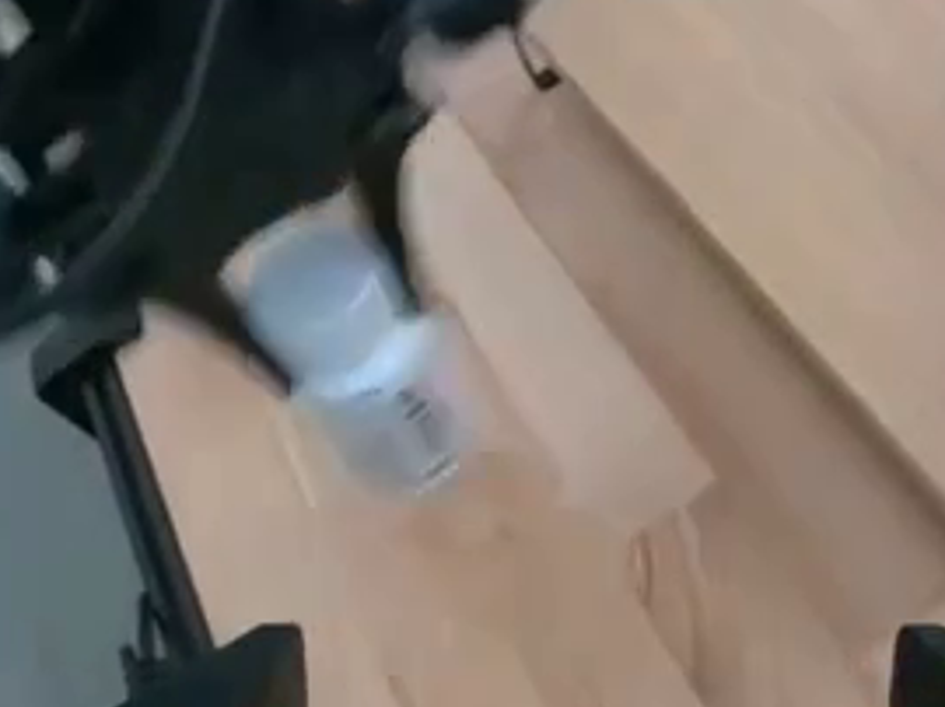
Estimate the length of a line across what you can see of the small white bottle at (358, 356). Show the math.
True size: about 5.0 cm
Edge pixels: (298, 405), (416, 311)
Size in the image = sqrt((416 - 298)^2 + (405 - 311)^2) = 151 px
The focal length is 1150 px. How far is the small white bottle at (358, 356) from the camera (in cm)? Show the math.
Depth = focal length * true size / size in the image = 1150 * 5.0 / 151 = 38.1 cm
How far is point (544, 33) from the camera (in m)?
0.47
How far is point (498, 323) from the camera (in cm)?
46.7
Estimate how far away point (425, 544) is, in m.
0.43
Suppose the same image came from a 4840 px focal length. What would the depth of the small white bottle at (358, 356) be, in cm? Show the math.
Depth = focal length * true size / size in the image = 4840 * 5.0 / 151 = 160.3 cm
